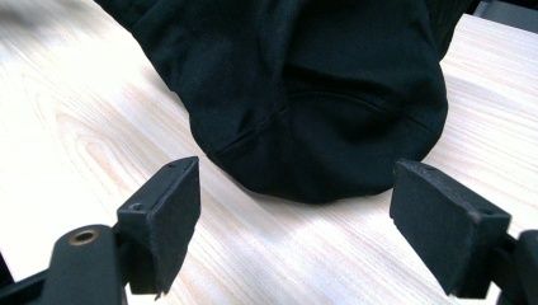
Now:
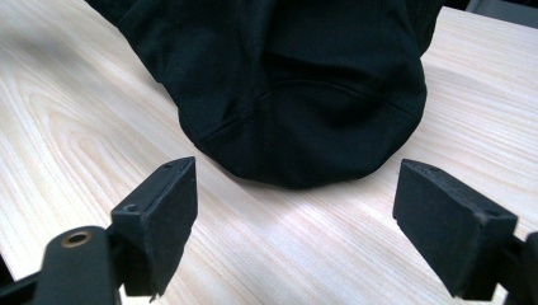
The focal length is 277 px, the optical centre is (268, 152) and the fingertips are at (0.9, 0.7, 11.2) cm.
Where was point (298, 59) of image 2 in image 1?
[319, 71]
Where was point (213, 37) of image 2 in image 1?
[231, 46]
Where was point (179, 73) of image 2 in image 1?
[194, 82]
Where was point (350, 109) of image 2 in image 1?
[369, 124]
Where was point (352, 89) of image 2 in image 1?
[372, 103]
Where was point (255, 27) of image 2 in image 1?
[276, 38]
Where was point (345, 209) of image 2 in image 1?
[360, 225]
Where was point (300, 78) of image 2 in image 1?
[319, 90]
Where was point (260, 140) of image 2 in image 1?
[277, 154]
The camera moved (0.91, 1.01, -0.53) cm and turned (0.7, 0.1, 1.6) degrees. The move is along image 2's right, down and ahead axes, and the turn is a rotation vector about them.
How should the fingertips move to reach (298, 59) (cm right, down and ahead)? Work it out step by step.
In image 1: (319, 71)
Lens distortion: small
With the camera's turn undone = (319, 71) rotated by (-0.7, -0.1, -1.6) degrees = (316, 73)
Shift in x = 316 - 298 = 18 px
Pixels from centre = 316 - 268 = 48 px
Depth = (focal length * move right - pixels from centre * move ahead) / shift = (277 * 0.91 - 48 * (-0.53)) / 18 = (252.07 - (-25.44)) / 18 = 277.51 / 18 = 15.4 cm
Right of the camera = (x - centre x) * depth / focal length = (298 - 268) * 15.4 / 277 = 1.7 cm
Down from the camera = (y - centre y) * depth / focal length = (59 - 152) * 15.4 / 277 = -5.2 cm
From the fingertips = (right, down, depth) - fingertips = (1.7, -5.2, 15.4) - (0.9, 0.7, 11.2) = (0.8, -5.9, 4.2) cm
Is that point where the fingertips would close? no
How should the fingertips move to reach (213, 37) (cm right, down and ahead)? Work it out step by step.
In image 1: (231, 46)
Lens distortion: small
With the camera's turn undone = (231, 46) rotated by (-0.7, -0.1, -1.6) degrees = (228, 51)
Shift in x = 228 - 213 = 15 px
Pixels from centre = 228 - 268 = -40 px
Depth = (focal length * move right - pixels from centre * move ahead) / shift = (277 * 0.91 - (-40) * (-0.53)) / 15 = (252.07 - 21.2) / 15 = 230.87 / 15 = 15.4 cm
Right of the camera = (x - centre x) * depth / focal length = (213 - 268) * 15.4 / 277 = -3.1 cm
Down from the camera = (y - centre y) * depth / focal length = (37 - 152) * 15.4 / 277 = -6.4 cm
From the fingertips = (right, down, depth) - fingertips = (-3.1, -6.4, 15.4) - (0.9, 0.7, 11.2) = (-4.0, -7.1, 4.2) cm
Is that point where the fingertips would close? no
